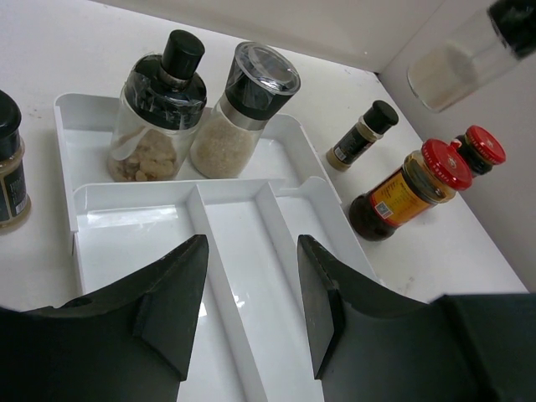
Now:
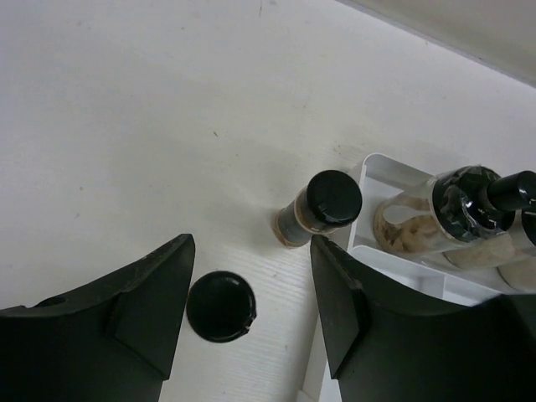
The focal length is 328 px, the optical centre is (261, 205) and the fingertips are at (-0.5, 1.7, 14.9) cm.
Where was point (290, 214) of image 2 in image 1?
out of view
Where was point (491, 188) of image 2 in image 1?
[164, 61]
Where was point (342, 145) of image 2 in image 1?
[39, 108]
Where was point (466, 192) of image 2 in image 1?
[147, 75]
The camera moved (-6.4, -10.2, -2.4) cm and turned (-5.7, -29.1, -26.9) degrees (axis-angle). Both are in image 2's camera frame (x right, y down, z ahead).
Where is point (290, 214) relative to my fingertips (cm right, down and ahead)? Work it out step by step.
In image 1: out of view, so can't triangulate
Estimated depth ≈ 26.7 cm
Right of the camera = (x − centre x) × depth ÷ focal length = (290 − 261) × 26.7 ÷ 328 = 2.4 cm
Down from the camera = (y − centre y) × depth ÷ focal length = (214 − 205) × 26.7 ÷ 328 = 0.7 cm
Offset = (right, down, depth) − fingertips = (2.4, 0.7, 26.7) − (-0.5, 1.7, 14.9) = (2.9, -1.0, 11.8) cm
Is that point where the fingertips would close? no
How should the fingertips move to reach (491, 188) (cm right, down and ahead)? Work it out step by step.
In image 1: (164, 61)
Lens distortion: small
Corrected for the turn = (164, 61) rotated by (5.7, 29.1, 26.9) degrees = (420, 24)
Disparity in y = 24 − 188 = -164 px
Pixels from centre = 24 − 205 = -181 px
Depth = (focal length × move down − pixels from centre × move ahead) ÷ disparity = (328 × (-10.2) − (-181) × (-2.4)) ÷ (-164) = (-3345.6 − 434.4) ÷ (-164) = -3780 ÷ (-164) = 23.0 cm
Right of the camera ≈ 16.3 cm
Down from the camera ≈ -1.3 cm
Offset = (right, down, depth) − fingertips = (16.3, -1.3, 23.0) − (-0.5, 1.7, 14.9) = (16.8, -3.0, 8.1) cm
Is that point where the fingertips would close? no
